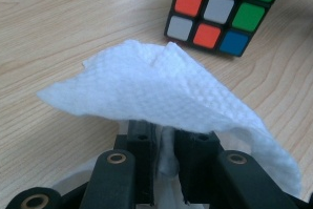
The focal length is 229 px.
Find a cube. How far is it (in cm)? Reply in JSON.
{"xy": [218, 15], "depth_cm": 13.9}
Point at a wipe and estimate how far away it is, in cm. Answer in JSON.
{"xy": [155, 89], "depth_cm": 8.4}
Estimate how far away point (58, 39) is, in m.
0.15
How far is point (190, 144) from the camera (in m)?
0.08
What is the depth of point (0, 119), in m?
0.12
